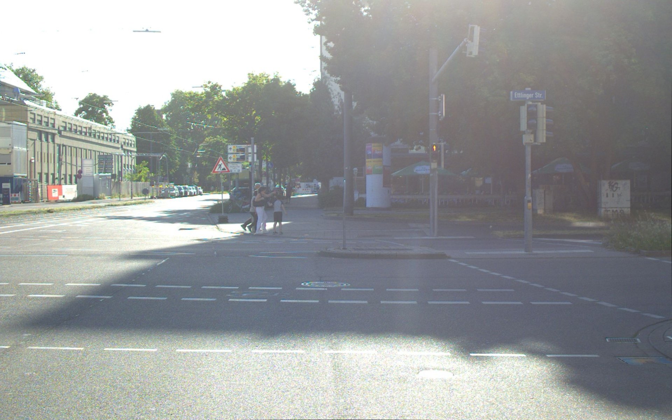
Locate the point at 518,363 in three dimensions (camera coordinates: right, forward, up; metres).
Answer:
(1.69, 10.99, -1.44)

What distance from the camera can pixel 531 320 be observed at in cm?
1455

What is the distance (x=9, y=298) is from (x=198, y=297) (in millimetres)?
2544

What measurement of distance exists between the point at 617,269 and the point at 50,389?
1445cm

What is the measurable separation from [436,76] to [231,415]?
38144 millimetres

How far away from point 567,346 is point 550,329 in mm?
1383

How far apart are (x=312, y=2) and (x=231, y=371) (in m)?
43.1

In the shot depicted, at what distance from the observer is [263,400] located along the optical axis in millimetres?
8915

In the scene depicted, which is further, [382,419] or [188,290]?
[188,290]

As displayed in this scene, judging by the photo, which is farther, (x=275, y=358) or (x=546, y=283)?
(x=546, y=283)

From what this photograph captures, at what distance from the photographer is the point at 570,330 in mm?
13735

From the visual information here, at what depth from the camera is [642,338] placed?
1301 centimetres

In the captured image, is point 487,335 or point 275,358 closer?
point 275,358

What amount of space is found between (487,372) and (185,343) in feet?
10.6

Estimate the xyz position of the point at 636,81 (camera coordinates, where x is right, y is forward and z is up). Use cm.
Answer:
(1071, 4247, 436)

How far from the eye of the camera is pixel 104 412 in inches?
330

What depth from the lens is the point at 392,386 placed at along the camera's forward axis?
970cm

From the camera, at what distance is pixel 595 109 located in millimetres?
44615

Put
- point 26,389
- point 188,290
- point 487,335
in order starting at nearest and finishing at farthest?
point 26,389
point 487,335
point 188,290

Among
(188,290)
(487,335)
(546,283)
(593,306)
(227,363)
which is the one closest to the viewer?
(227,363)

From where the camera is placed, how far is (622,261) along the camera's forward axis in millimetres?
23229

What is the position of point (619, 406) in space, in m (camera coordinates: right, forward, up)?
(2.14, 8.96, -1.49)

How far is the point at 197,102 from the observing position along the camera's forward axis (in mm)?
78628
